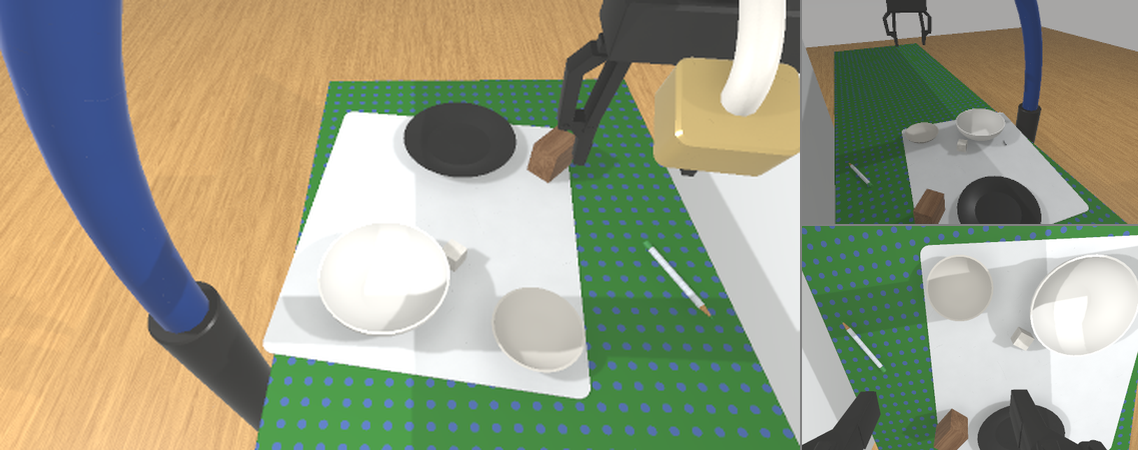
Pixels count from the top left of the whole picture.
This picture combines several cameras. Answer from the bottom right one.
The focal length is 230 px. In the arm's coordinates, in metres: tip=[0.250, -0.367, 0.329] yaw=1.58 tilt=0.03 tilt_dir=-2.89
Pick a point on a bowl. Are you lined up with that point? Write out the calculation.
Bowl: pixel (959, 287)
Where the gripper would land: (958, 281)
Offset right in the image ≈ 0.003 m
Offset up in the image ≈ -0.010 m
Image right, in the arm's axes = (cos(yaw), sin(yaw)) = (cos(1.58), sin(1.58)) = (-0.009, 1.000)
Image up, in the arm's axes = (-sin(yaw), cos(yaw)) = (-1.000, -0.009)
Move = offset right · image right + offset up · image up = 0.003 · (-0.009, 1.000) + (-0.010) · (-1.000, -0.009) = (0.010, 0.003) m
New position = tip + move = (0.250, -0.367) + (0.010, 0.003) = (0.260, -0.364) m
Distance to move = √(0.010² + 0.003²) = 0.010 m
Lined up (within 0.02 m)? 0.010 < 0.02, so yes
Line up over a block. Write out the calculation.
Block: pixel (1022, 339)
Where the gripper would land: (958, 281)
Offset right in the image ≈ 0.110 m
Offset up in the image ≈ -0.097 m
Image right, in the arm's axes = (cos(yaw), sin(yaw)) = (cos(1.58), sin(1.58)) = (-0.009, 1.000)
Image up, in the arm's axes = (-sin(yaw), cos(yaw)) = (-1.000, -0.009)
Move = offset right · image right + offset up · image up = 0.110 · (-0.009, 1.000) + (-0.097) · (-1.000, -0.009) = (0.096, 0.111) m
New position = tip + move = (0.250, -0.367) + (0.096, 0.111) = (0.346, -0.256) m
Distance to move = √(0.096² + 0.111²) = 0.147 m
Lined up before the move (within 0.02 m)? 0.147 ≥ 0.02, so no
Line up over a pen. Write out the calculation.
Pen: pixel (864, 348)
Where the gripper would land: (958, 281)
Offset right in the image ≈ -0.181 m
Offset up in the image ≈ -0.122 m
Image right, in the arm's axes = (cos(yaw), sin(yaw)) = (cos(1.58), sin(1.58)) = (-0.009, 1.000)
Image up, in the arm's axes = (-sin(yaw), cos(yaw)) = (-1.000, -0.009)
Move = offset right · image right + offset up · image up = -0.181 · (-0.009, 1.000) + (-0.122) · (-1.000, -0.009) = (0.124, -0.180) m
New position = tip + move = (0.250, -0.367) + (0.124, -0.180) = (0.374, -0.547) m
Distance to move = √(0.124² + (-0.180)²) = 0.219 m
Lined up before the move (within 0.02 m)? 0.219 ≥ 0.02, so no
